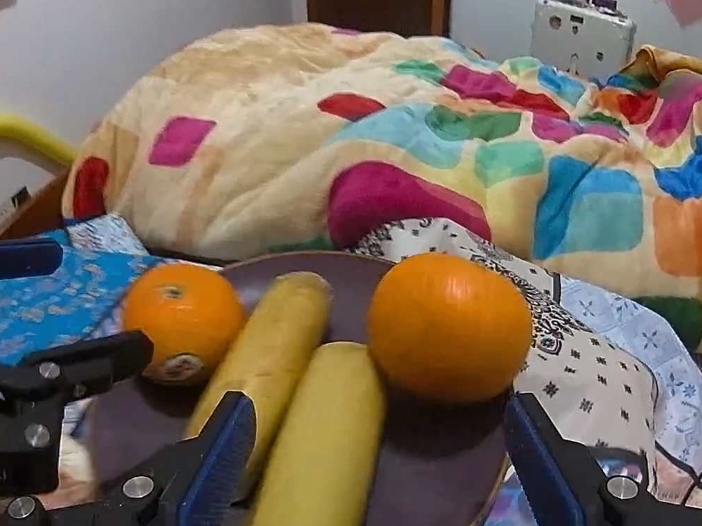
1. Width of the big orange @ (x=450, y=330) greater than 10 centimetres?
no
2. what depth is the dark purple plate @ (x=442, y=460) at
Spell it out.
seventeen centimetres
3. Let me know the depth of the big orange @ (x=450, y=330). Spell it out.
fifteen centimetres
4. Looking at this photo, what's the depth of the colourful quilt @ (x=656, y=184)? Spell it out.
forty-two centimetres
